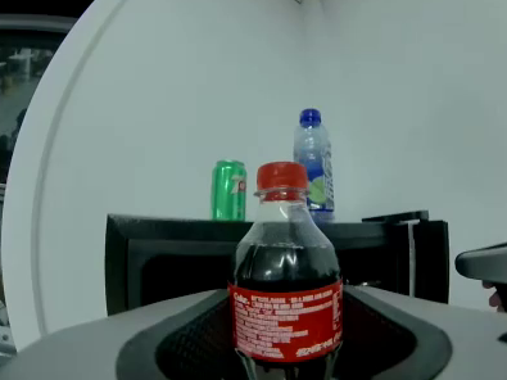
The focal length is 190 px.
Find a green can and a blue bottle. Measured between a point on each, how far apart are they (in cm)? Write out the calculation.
Green can: pixel (229, 193), depth ≈ 31.9 cm
Blue bottle: pixel (311, 145), depth ≈ 30.9 cm
Gap in the image plane ≈ 15.7 cm
Depth gap = 31.9 - 30.9 = 1.0 cm
Total distance = √(gap in the image plane² + depth gap²) = √(15.7² + 1.0²) = 15.7 cm
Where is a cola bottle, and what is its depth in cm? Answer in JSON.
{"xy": [285, 281], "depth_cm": 8.3}
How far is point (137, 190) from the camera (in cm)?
44.1
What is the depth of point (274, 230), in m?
0.10
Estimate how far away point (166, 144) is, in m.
0.50
